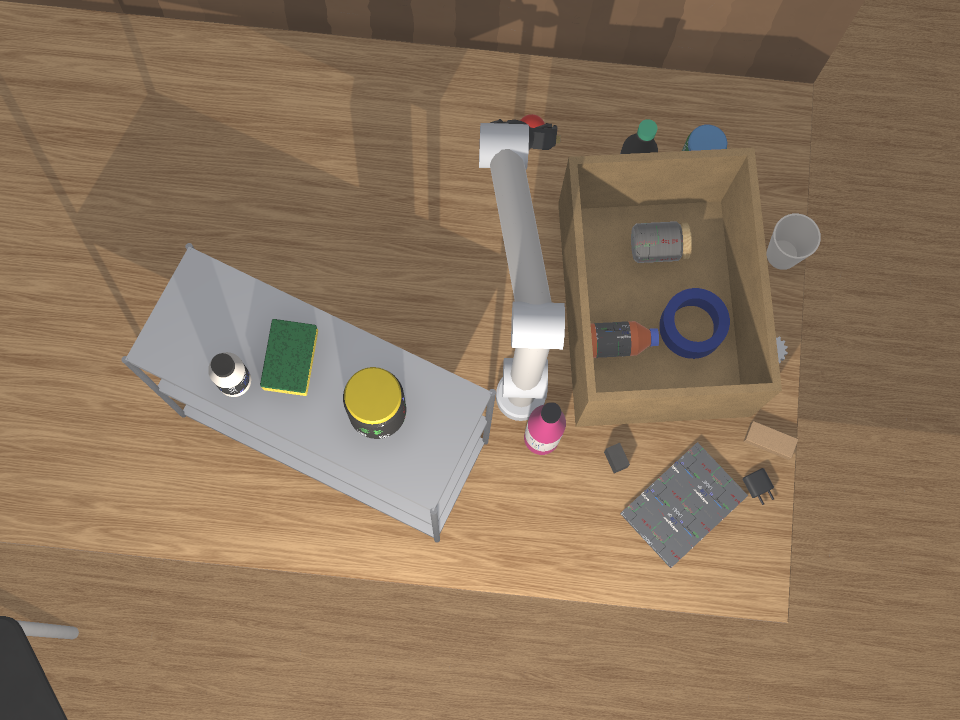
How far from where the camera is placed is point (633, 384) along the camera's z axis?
2.283 metres

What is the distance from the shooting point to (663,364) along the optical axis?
7.521ft

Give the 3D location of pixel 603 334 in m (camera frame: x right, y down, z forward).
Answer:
(0.207, -0.043, 2.241)

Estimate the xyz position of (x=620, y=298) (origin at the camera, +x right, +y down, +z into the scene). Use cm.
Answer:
(24.3, -10.7, 231.7)

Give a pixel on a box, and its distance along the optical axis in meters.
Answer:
[771,440], 2.246 meters

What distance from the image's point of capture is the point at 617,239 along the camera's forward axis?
234.1cm

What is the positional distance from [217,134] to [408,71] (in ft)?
1.178

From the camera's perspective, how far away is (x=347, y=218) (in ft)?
7.688

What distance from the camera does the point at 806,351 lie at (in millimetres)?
3175

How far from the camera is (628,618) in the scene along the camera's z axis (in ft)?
9.930

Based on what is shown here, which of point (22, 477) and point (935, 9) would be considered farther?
point (935, 9)

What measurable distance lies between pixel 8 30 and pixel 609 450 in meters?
1.312

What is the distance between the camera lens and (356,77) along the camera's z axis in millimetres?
2404

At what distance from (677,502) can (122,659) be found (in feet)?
4.673

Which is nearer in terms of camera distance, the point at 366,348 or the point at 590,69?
the point at 366,348

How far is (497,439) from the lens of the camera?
88.99 inches

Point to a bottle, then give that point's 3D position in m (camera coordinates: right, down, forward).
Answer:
(621, 339), at (0.237, -0.034, 2.241)

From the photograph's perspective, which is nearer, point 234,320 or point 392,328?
point 234,320

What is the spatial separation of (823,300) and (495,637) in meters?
1.116
